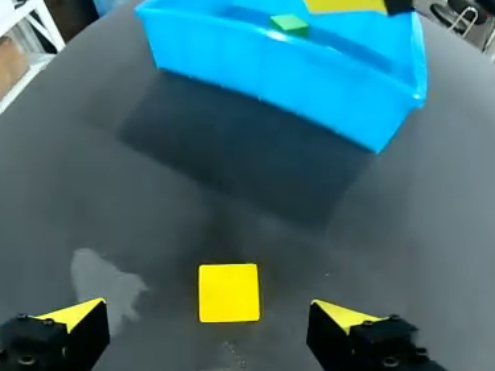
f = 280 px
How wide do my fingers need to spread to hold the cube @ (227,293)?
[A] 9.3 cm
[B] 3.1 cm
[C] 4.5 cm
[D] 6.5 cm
B
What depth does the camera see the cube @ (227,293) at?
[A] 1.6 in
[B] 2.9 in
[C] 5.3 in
C
